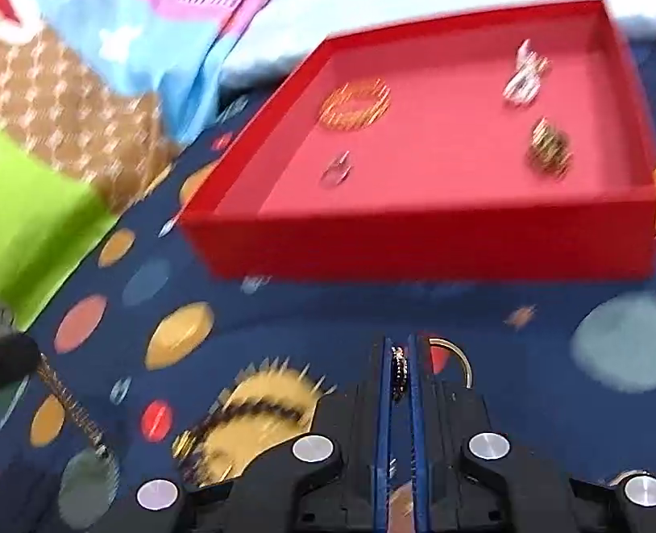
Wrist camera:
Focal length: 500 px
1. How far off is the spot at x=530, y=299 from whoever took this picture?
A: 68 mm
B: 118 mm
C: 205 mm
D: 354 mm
C
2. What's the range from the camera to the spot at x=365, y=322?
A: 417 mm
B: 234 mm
B
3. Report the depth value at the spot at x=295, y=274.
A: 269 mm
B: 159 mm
A
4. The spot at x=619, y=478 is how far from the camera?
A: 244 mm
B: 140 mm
B
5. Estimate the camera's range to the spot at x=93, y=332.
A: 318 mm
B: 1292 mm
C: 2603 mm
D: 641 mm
A
